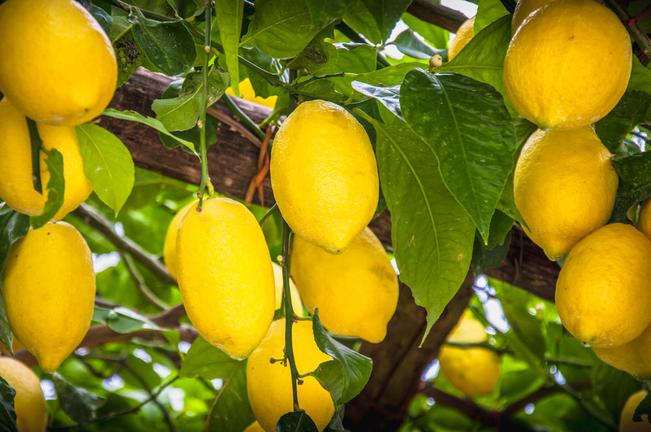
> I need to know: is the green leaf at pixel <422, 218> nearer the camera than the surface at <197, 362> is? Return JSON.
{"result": true}
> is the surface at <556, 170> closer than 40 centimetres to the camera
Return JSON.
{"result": false}
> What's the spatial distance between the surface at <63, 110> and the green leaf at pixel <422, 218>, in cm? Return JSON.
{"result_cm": 24.0}
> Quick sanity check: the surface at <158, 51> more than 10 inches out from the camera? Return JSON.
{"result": true}
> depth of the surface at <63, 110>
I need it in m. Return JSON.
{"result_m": 0.459}
